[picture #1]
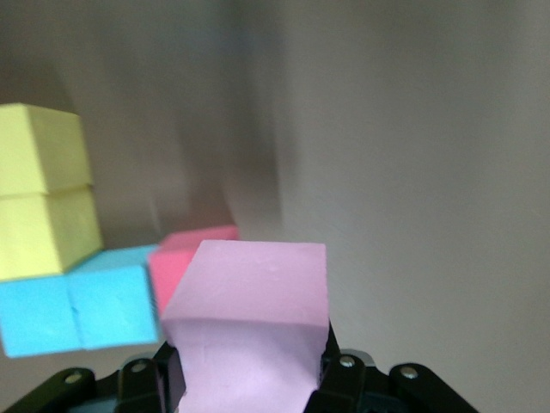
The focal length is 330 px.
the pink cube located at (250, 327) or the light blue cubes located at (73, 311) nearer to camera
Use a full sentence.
Weighing the pink cube located at (250, 327) against the light blue cubes located at (73, 311) for camera distance, the nearer is the pink cube.
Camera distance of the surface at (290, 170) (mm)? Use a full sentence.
The range from the camera to the surface at (290, 170) is 291 millimetres.
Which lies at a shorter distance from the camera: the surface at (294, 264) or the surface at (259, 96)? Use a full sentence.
Of the two, the surface at (294, 264) and the surface at (259, 96), the one nearest the camera is the surface at (294, 264).
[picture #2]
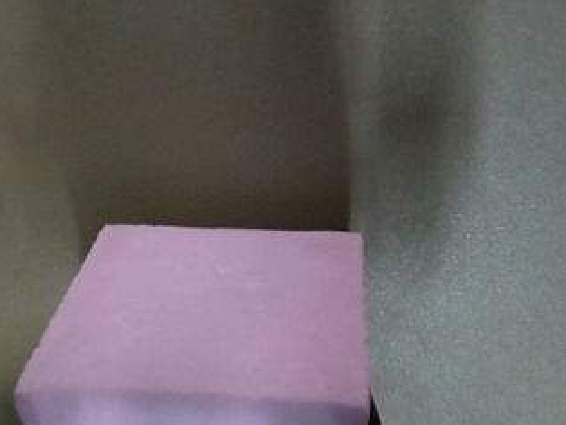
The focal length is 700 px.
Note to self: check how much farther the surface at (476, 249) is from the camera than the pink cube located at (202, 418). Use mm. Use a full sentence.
Depth-wise, the surface at (476, 249) exceeds the pink cube located at (202, 418) by 62 millimetres.
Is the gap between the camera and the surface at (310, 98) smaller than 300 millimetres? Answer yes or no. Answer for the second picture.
yes
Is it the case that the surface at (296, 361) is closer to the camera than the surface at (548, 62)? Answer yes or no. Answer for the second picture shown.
yes
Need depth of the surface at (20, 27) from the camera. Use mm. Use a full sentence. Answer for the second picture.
Looking through the camera, the surface at (20, 27) is about 173 millimetres away.
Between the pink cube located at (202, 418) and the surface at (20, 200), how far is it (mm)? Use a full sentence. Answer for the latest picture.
The actual distance between the surface at (20, 200) and the pink cube located at (202, 418) is close to 98 millimetres.
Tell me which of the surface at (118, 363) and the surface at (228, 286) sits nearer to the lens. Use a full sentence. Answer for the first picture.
Comparing the surface at (118, 363) and the surface at (228, 286), the smaller distance from the camera belongs to the surface at (228, 286).
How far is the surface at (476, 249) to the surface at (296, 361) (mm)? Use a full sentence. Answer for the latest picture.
From the surface at (476, 249) to the surface at (296, 361) it is 76 millimetres.
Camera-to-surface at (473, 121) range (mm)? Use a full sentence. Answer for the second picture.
The surface at (473, 121) lies at roughly 172 millimetres from the camera.
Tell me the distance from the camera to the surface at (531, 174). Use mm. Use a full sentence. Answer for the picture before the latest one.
From where the picture was taken, the surface at (531, 174) is about 294 millimetres away.
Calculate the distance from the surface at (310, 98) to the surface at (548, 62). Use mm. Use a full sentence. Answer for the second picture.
As the crow flies, the surface at (310, 98) to the surface at (548, 62) is 57 millimetres.
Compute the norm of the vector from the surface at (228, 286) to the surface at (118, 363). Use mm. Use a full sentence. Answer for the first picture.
The surface at (228, 286) and the surface at (118, 363) are 263 millimetres apart.
